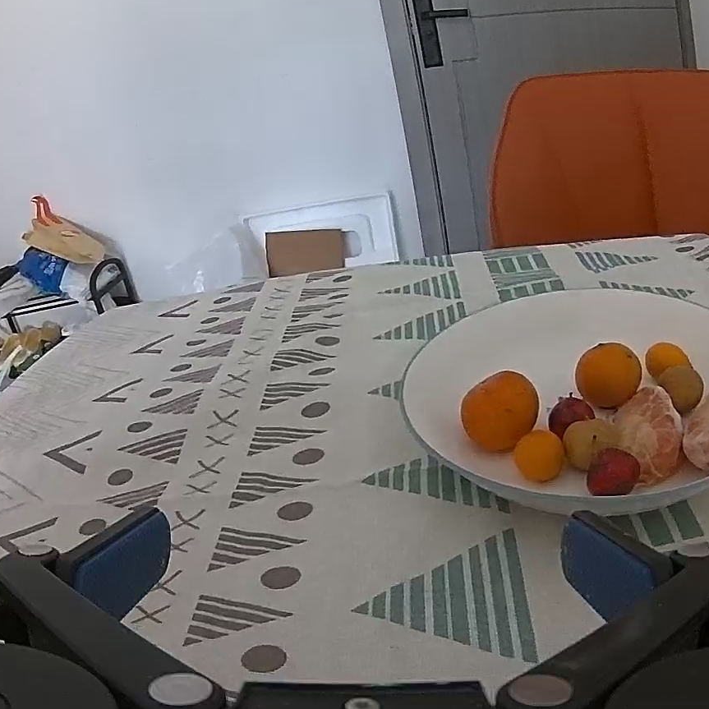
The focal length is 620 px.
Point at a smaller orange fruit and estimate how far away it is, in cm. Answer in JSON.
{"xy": [539, 456], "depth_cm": 27.7}
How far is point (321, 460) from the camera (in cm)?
34.6
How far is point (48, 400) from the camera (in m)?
0.49
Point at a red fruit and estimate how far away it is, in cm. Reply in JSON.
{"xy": [616, 471], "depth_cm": 24.9}
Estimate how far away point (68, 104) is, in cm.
172.3
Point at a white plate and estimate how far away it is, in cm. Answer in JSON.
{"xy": [539, 338], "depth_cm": 37.7}
